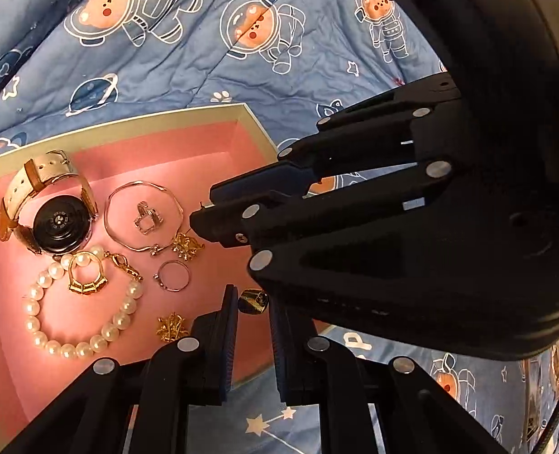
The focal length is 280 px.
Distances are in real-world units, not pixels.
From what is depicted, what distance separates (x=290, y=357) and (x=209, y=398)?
1.05 inches

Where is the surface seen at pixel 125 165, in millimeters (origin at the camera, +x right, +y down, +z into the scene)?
(-101, -41, 160)

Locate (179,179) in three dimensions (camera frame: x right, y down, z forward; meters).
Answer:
(-0.068, -0.033, 0.181)

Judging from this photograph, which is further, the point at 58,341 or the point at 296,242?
the point at 58,341

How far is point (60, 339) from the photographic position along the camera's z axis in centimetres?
10.3

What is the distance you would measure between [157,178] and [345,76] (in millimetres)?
272

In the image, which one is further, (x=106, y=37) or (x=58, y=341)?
(x=106, y=37)

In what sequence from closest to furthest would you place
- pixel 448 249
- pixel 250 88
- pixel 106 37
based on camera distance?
pixel 448 249 < pixel 106 37 < pixel 250 88

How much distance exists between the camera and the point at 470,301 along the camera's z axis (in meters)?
0.032

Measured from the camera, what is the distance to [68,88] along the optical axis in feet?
0.505

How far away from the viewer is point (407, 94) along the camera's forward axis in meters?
0.101

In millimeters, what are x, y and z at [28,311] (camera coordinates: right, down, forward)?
(-131, 47, 97)

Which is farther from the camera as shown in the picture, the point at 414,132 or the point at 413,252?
the point at 414,132

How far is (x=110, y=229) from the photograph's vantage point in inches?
5.69

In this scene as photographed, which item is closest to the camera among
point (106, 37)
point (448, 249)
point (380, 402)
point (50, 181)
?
point (448, 249)

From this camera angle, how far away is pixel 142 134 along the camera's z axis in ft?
0.481

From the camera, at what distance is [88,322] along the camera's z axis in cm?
11.5

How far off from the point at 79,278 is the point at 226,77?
0.215 m

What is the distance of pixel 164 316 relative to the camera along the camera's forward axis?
0.136 metres

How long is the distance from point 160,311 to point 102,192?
0.087 m

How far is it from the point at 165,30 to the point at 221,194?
6.56 inches

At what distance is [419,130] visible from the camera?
76mm

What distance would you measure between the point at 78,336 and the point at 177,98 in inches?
7.97
